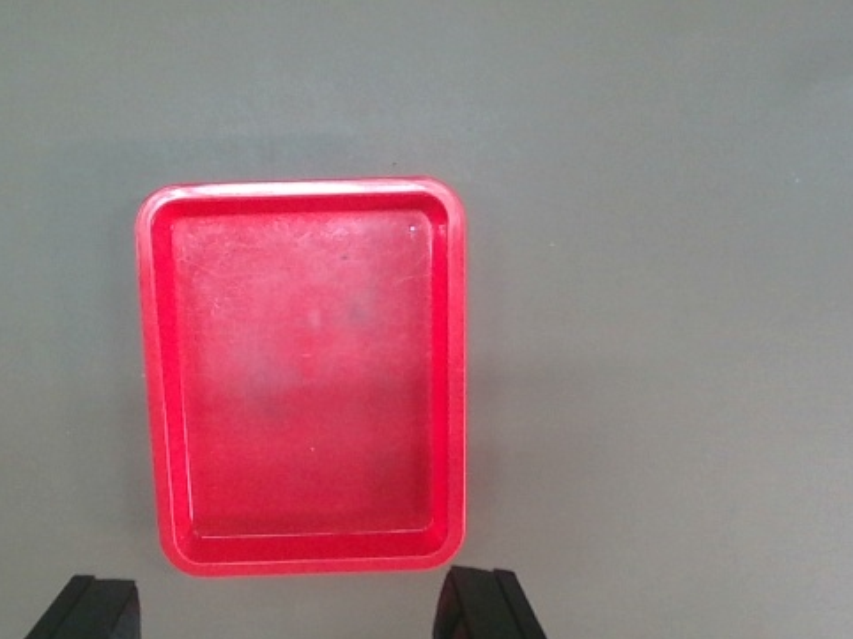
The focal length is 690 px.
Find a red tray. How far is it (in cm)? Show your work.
Pixel: (303, 303)
Endpoints: (299, 183), (311, 570)
Apparent span = sqrt((311 - 299)^2 + (570 - 183)^2) = 387 px
Actual span: about 32.7 cm
Distance = focal length * actual span / apparent span = 690 * 32.7 / 387 = 58.3 cm
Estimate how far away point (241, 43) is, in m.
0.549
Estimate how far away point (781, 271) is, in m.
0.582
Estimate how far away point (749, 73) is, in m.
0.554
